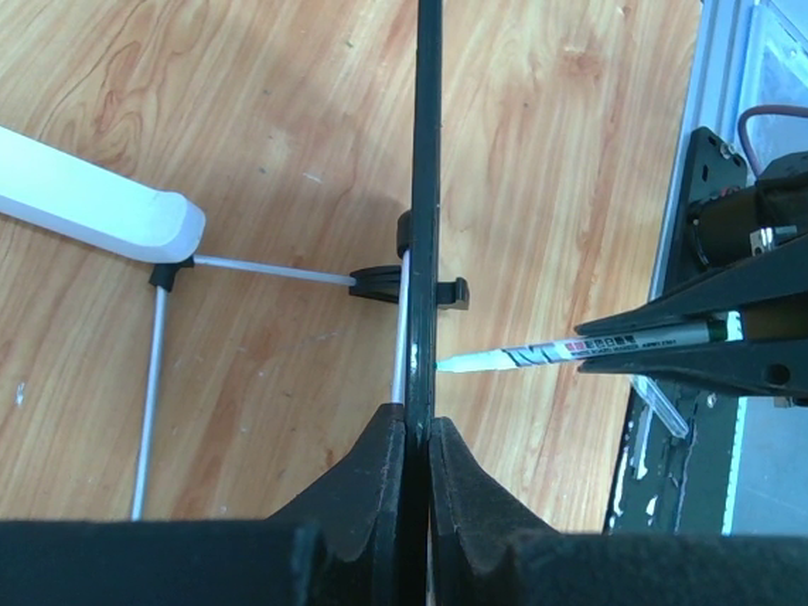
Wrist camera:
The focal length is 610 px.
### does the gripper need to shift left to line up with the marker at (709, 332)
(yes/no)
no

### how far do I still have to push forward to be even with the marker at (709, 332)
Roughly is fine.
The forward offset of the marker at (709, 332) from the gripper's fingertips along the gripper's pointing direction is 9 cm.

